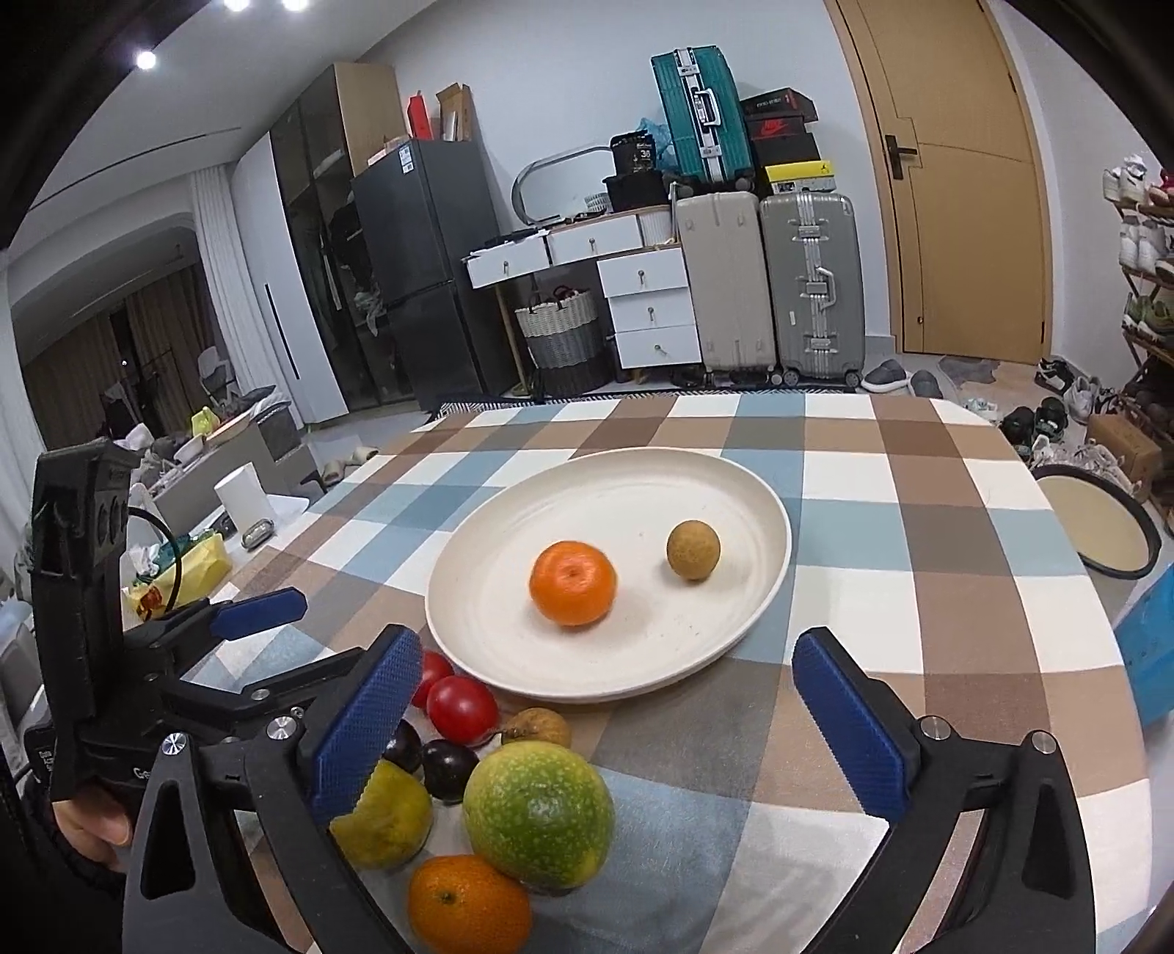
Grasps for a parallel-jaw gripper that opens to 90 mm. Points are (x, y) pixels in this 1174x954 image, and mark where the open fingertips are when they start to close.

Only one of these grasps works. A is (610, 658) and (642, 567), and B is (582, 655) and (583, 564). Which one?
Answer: B

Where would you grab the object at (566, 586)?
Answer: [[516, 619], [646, 586]]

